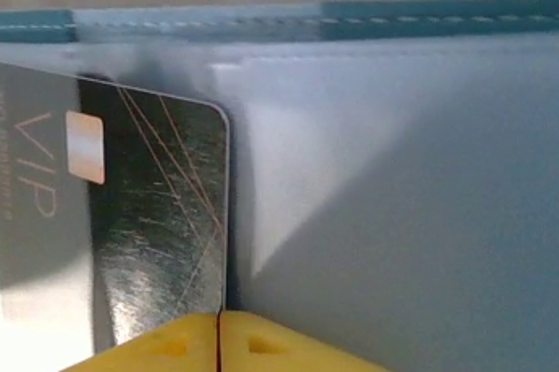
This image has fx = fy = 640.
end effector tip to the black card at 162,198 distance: 1 inch
